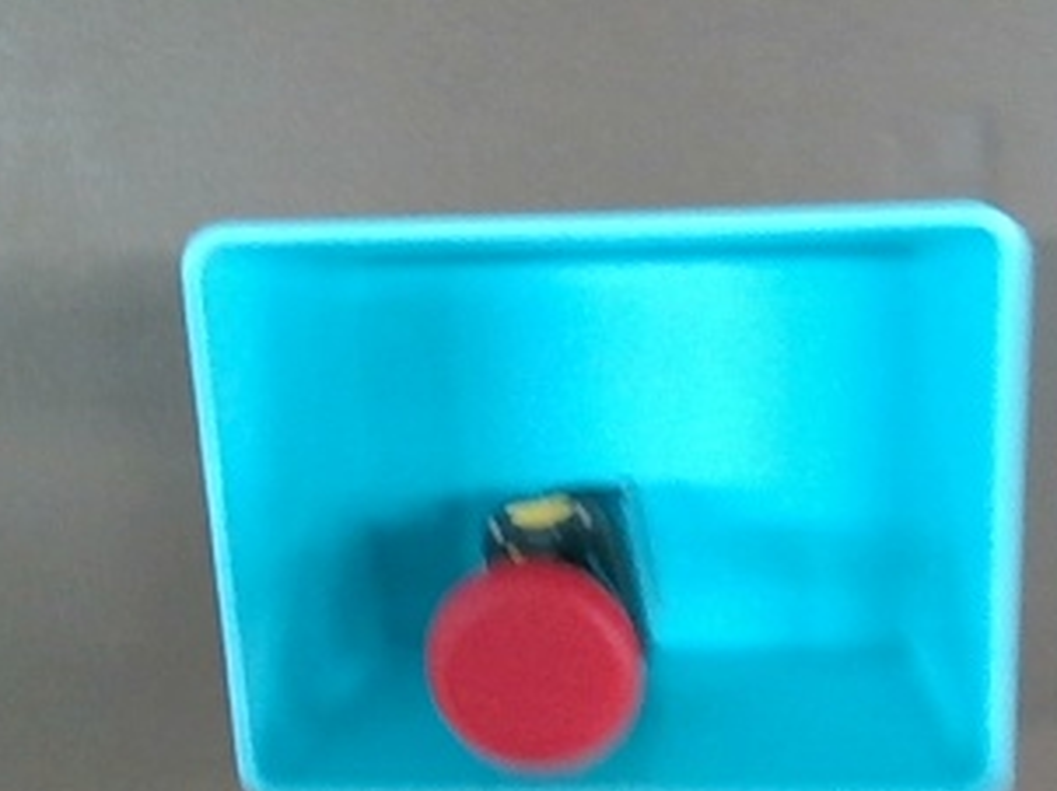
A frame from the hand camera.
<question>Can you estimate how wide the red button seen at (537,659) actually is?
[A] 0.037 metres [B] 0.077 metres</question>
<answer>[A] 0.037 metres</answer>
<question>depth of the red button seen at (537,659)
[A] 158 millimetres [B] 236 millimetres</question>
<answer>[B] 236 millimetres</answer>
